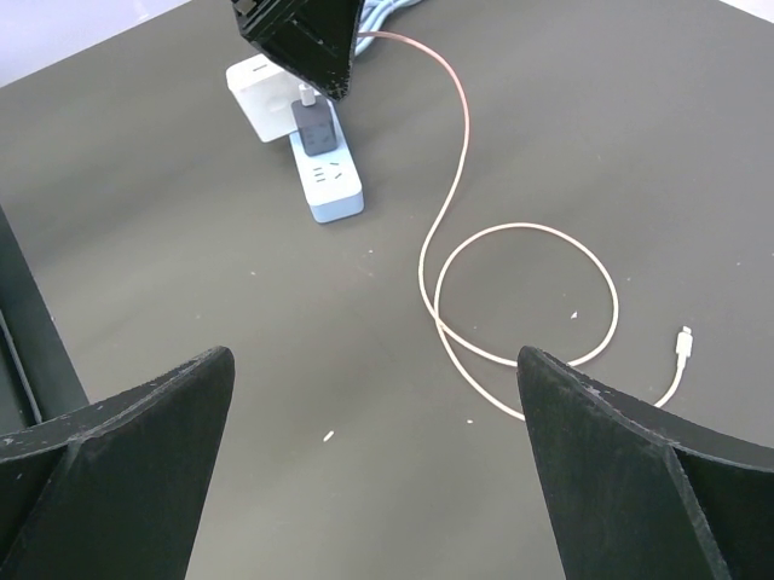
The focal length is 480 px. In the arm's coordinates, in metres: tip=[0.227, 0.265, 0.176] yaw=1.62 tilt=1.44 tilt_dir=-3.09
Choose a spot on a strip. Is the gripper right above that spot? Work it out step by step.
Strip: pixel (328, 181)
Where the gripper would land: (396, 472)
Offset right in the picture: about -0.049 m
Offset up in the picture: about 0.211 m
Picture right, in the arm's axes = (cos(yaw), sin(yaw)) = (cos(1.62), sin(1.62)) = (-0.049, 0.999)
Picture up, in the arm's axes = (-sin(yaw), cos(yaw)) = (-0.999, -0.049)
Move = offset right * picture right + offset up * picture up = -0.049 * (-0.049, 0.999) + 0.211 * (-0.999, -0.049) = (-0.208, -0.059) m
Goal = tip + move = (0.227, 0.265) + (-0.208, -0.059) = (0.019, 0.206) m
Distance to move = sqrt((-0.208)^2 + (-0.059)^2) = 0.216 m
Lined up (within 0.02 m)? 0.216 >= 0.02, so no
